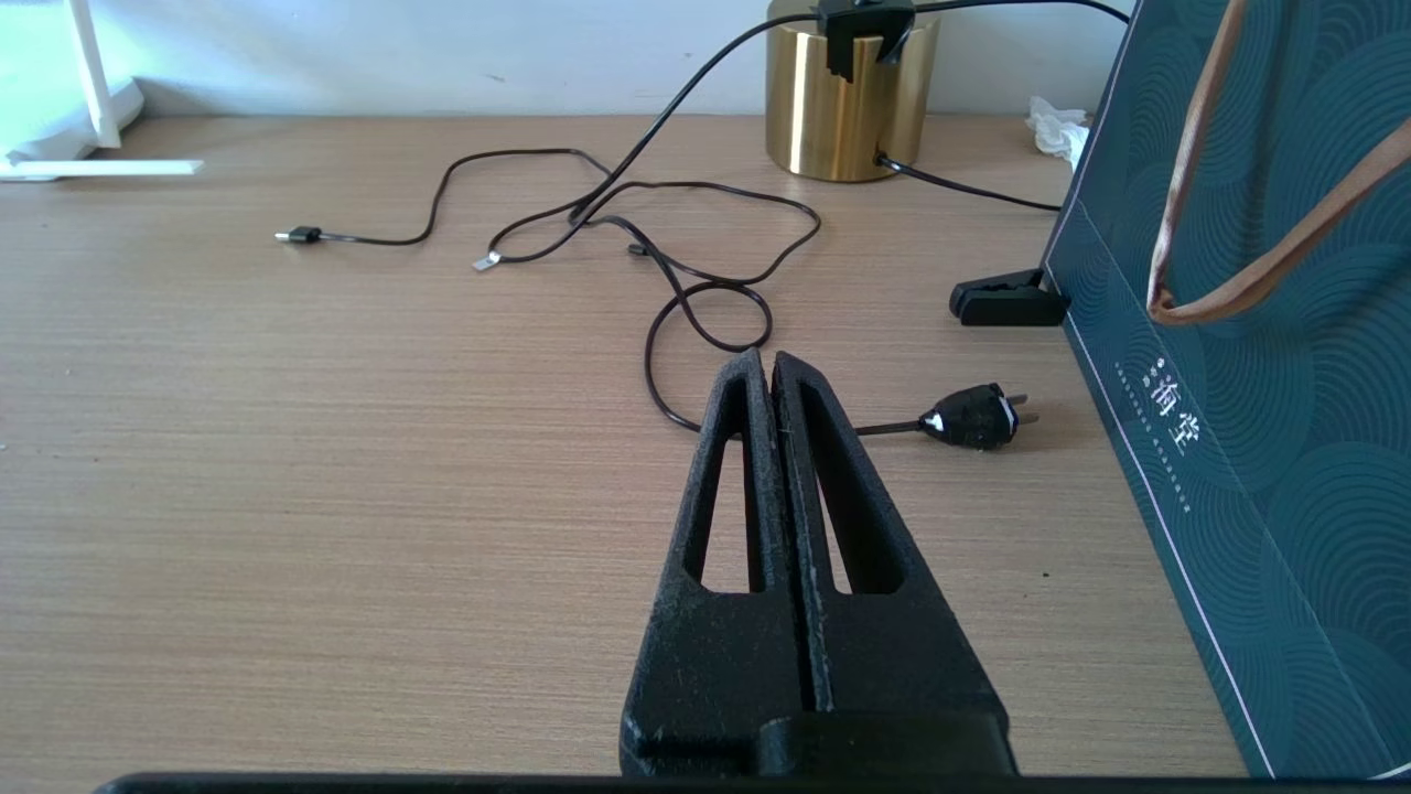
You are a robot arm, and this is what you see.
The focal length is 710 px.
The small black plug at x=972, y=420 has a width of 3.2 centimeters.
